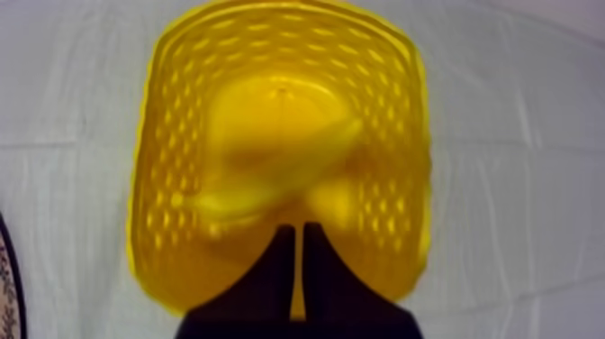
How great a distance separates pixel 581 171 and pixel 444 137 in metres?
0.225

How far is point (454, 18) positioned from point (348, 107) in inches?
7.65

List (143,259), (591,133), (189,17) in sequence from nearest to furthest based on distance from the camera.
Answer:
(143,259), (189,17), (591,133)

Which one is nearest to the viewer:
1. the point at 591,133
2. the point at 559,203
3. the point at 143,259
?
the point at 143,259

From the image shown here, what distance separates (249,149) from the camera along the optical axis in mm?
297

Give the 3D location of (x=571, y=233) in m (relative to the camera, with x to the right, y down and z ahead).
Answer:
(0.320, 0.078, 0.341)

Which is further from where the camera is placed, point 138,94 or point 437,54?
point 437,54

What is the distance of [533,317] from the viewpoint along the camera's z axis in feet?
1.031

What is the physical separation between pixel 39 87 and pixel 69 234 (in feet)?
0.532

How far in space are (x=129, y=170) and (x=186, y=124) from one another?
3.26 inches

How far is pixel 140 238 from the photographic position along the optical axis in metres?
0.186

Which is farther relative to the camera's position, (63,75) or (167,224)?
(63,75)

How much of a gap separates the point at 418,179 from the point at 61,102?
0.337 m

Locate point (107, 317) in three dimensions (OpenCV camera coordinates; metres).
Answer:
(-0.184, 0.132, 0.255)

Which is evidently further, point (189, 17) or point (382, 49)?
point (382, 49)

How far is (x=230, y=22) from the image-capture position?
0.229m

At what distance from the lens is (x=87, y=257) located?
26.3 cm

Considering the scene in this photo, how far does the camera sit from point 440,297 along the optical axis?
11.96 inches

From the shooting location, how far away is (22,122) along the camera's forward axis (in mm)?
272

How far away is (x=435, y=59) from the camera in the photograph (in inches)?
13.78

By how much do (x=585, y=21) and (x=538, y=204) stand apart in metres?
0.334

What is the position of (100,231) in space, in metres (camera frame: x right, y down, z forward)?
(-0.190, 0.054, 0.269)

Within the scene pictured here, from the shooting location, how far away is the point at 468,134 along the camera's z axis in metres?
0.339
